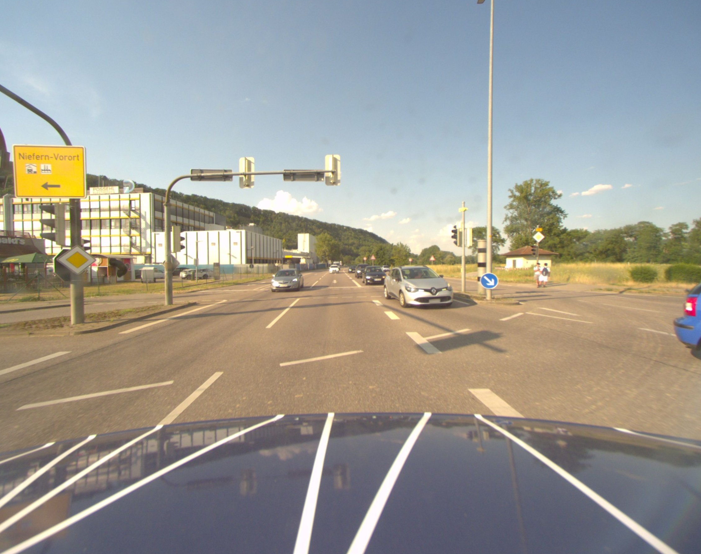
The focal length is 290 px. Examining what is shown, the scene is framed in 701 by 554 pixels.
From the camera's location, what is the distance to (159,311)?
415 inches

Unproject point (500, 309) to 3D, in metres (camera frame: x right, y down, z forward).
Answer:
(5.17, 1.11, 10.39)

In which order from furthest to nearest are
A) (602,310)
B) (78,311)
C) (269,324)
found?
(78,311) > (602,310) > (269,324)

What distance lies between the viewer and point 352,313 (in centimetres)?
993

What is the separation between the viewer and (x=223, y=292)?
19.5m

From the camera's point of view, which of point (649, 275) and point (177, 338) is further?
point (649, 275)

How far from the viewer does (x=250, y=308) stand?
11.6 metres

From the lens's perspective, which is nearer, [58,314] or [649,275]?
[58,314]

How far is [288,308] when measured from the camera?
37.2 feet

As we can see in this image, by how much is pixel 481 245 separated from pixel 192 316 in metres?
11.6

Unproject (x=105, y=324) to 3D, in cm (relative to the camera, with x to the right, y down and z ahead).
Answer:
(-743, 143, 817)

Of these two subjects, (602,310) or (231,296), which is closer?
(602,310)

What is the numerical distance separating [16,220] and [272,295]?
289 feet

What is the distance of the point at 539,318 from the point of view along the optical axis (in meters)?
8.73

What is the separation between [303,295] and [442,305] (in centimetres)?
816

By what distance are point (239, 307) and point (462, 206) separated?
11131 mm

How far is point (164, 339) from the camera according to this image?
667 centimetres

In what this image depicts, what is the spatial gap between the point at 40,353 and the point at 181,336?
8.72 feet

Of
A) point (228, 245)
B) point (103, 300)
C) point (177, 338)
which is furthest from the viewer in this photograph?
point (228, 245)

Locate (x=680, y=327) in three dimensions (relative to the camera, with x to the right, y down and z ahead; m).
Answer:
(4.57, 0.70, 4.35)

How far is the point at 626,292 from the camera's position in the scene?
56.5 ft

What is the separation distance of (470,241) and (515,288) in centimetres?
988

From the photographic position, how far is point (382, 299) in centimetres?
1386
